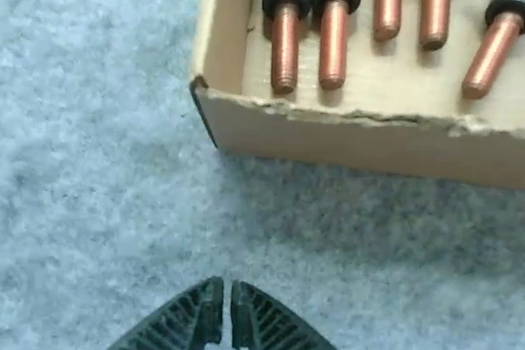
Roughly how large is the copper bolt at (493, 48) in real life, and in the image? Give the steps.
Real size ≈ 3.3 cm
Edge pixels: (468, 98), (513, 12)
Size in the image = √((513 - 468)² + (98 - 12)²) = 97 px
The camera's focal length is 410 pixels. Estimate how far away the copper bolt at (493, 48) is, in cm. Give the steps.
Distance from the camera = focal length · real size / size in the image = 410 · 3.3 / 97 = 13.9 cm
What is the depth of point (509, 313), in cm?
13.8
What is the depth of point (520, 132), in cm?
9.9
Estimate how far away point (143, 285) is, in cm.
14.3
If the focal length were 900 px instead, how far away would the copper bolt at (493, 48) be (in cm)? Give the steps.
Distance from the camera = focal length · real size / size in the image = 900 · 3.3 / 97 = 30.6 cm
